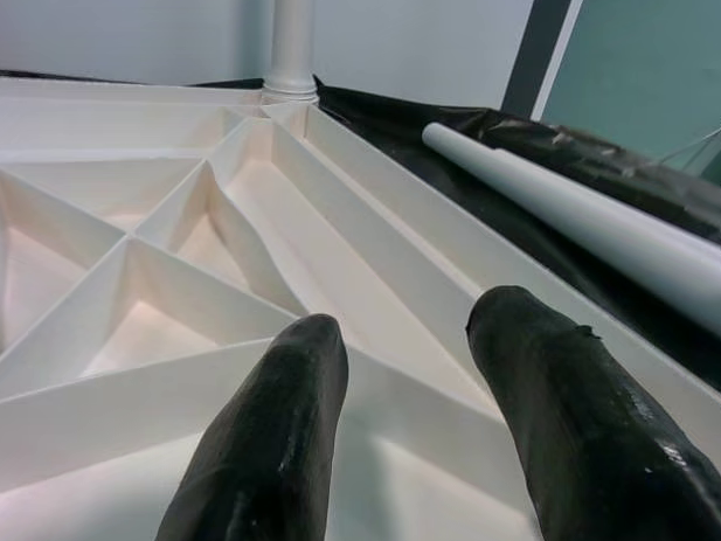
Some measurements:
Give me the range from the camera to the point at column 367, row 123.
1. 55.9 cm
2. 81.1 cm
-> 1.
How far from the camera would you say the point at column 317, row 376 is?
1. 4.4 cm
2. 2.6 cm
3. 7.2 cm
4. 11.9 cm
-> 3.
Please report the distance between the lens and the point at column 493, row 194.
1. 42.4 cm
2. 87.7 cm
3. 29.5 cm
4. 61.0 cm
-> 1.
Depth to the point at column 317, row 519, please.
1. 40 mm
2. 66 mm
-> 2.
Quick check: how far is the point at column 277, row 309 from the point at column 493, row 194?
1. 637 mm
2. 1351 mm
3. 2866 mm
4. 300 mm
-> 4.
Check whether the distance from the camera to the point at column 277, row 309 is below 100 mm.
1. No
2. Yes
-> 1.
